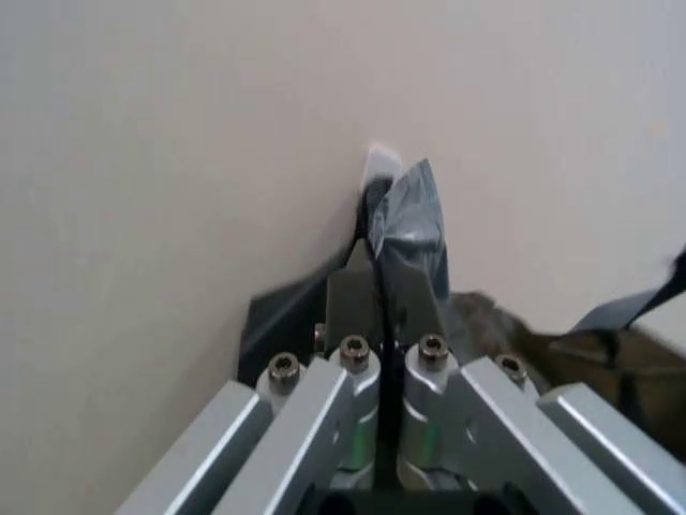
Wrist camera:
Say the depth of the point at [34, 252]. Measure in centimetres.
32.2
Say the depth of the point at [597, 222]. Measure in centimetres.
62.5
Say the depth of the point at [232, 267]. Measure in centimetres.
39.3
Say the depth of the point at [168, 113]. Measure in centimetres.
34.8
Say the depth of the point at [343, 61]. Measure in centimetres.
40.9
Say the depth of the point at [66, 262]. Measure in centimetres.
33.3
